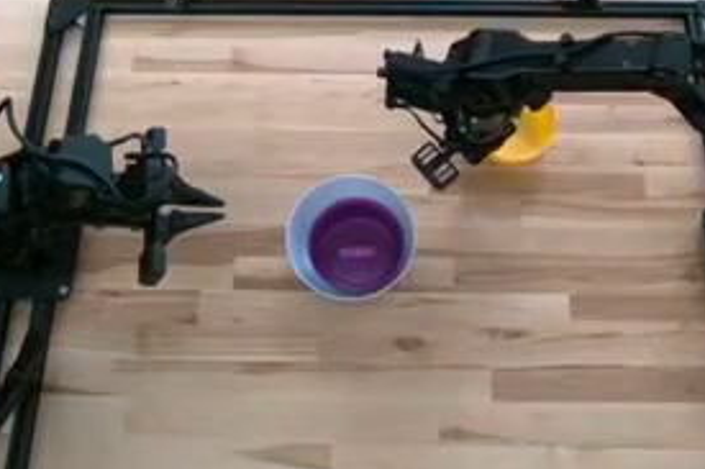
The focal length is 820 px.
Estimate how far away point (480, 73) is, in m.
0.809
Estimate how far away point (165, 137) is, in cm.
96.6
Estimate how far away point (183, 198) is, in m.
0.978
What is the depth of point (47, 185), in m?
0.849
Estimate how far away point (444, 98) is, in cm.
84.6
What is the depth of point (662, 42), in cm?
73.2
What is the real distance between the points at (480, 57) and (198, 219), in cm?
38.8
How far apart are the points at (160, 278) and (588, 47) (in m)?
0.518
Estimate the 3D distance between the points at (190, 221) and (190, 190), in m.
0.039
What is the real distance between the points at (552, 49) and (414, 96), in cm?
17.0
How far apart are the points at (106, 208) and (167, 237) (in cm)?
7.8
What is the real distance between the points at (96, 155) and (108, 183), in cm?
7.8
